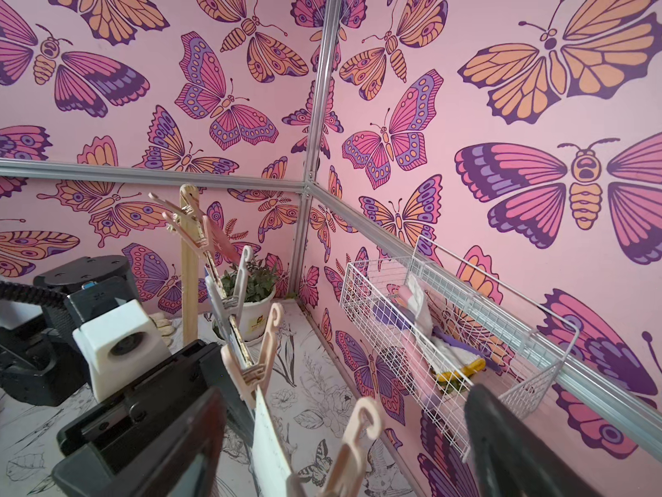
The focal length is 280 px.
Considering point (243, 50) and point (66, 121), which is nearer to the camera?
point (66, 121)

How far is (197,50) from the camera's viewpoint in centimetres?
68.6

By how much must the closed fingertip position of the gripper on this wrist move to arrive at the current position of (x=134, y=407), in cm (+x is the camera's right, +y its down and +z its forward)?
(-14.3, 5.4, 10.8)

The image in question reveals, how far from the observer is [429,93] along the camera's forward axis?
0.527 meters

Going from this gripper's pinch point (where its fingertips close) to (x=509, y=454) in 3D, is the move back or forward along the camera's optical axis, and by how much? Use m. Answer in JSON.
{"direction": "back", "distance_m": 0.025}

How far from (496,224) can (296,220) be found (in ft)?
2.256

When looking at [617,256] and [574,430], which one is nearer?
[617,256]

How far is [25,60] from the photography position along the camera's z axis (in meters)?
0.576

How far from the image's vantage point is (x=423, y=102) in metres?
0.540

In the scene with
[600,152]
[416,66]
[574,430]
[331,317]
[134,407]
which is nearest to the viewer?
[134,407]

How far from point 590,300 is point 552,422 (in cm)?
17.1

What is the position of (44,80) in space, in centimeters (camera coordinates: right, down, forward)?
(-58.5, -32.0, 59.7)

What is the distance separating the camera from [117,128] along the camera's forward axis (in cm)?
67.8

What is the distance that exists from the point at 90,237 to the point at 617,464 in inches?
42.05

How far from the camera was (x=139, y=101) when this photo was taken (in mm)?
677

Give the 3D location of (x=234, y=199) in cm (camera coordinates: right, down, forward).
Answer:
(-29.1, -14.1, 86.7)

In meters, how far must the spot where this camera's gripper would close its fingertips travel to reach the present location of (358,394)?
0.711

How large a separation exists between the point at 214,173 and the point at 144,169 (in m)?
0.164

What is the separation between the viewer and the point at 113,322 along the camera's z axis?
19.0cm

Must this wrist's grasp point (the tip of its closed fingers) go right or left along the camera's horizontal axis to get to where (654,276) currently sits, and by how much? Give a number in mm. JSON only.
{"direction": "right", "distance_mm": 344}

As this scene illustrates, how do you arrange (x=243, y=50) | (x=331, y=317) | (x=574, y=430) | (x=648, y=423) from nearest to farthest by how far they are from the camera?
(x=648, y=423) < (x=574, y=430) < (x=243, y=50) < (x=331, y=317)

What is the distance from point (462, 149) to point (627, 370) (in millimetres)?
355

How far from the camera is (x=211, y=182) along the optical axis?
2.629 ft

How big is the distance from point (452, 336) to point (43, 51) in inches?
37.56

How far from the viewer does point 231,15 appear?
27.08 inches

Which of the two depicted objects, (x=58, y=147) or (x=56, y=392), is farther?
(x=58, y=147)

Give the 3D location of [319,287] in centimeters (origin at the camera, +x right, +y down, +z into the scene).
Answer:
(-3.7, 12.0, 94.6)
